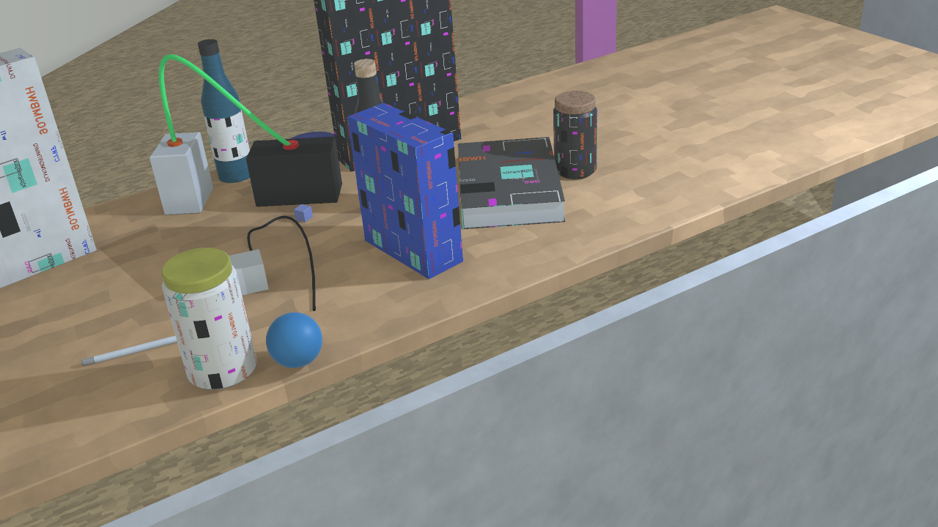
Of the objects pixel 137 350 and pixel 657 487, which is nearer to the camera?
pixel 657 487

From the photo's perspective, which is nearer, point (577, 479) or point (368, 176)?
point (577, 479)

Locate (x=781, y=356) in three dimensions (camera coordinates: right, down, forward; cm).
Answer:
(33.2, 9.9, 101.1)

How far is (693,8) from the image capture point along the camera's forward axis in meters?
4.284

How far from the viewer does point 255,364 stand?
1145 millimetres

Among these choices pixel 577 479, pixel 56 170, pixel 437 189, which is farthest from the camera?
pixel 56 170

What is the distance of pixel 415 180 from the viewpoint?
1.220 meters

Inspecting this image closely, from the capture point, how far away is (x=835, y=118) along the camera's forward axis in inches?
64.58

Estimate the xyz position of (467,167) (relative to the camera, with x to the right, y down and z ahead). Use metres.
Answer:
(-0.003, -0.151, 1.495)

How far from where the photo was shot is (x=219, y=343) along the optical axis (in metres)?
1.084

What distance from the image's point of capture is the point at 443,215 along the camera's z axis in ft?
4.156

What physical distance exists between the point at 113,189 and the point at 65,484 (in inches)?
89.06

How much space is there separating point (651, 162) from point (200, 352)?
2.640 ft

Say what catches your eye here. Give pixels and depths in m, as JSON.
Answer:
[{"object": "cube", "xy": [303, 213], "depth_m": 1.443}, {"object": "jar", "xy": [575, 134], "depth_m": 1.465}]

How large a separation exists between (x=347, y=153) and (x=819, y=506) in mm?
888

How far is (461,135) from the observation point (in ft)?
5.521

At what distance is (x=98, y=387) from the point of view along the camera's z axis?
3.743 ft

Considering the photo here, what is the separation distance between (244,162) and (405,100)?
28.5 cm
